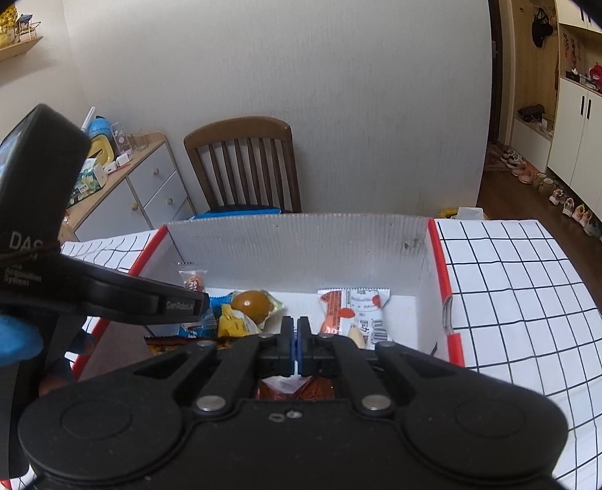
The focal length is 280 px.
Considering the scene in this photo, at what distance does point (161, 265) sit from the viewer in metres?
0.276

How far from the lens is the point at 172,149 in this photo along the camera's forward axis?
98.9 centimetres

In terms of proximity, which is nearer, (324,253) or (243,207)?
(324,253)

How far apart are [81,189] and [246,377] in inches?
34.83

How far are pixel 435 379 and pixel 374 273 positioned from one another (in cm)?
21.7

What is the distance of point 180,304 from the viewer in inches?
5.49

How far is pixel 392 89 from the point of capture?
78.4cm

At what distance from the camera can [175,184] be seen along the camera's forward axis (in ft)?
3.362

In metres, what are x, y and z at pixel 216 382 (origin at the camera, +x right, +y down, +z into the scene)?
(-0.020, 0.032, 0.065)

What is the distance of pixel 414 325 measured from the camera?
0.261 m

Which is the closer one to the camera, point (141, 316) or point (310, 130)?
point (141, 316)

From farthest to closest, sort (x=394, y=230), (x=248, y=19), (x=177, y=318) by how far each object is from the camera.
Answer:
(x=248, y=19), (x=394, y=230), (x=177, y=318)

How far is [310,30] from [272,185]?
58.3 centimetres

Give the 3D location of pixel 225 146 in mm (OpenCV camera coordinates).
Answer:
(-262, -413, 970)

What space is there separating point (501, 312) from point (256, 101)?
3.049 feet

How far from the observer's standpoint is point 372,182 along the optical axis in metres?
1.040

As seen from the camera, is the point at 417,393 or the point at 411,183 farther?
the point at 411,183

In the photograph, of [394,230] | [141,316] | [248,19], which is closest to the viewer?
[141,316]

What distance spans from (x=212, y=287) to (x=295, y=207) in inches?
27.53

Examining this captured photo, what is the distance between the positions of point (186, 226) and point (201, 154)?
0.843 m

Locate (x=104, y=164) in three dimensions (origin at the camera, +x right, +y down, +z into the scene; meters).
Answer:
(-0.685, -0.334, 0.795)

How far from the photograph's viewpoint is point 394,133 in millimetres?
895

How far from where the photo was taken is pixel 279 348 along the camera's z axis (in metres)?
0.096
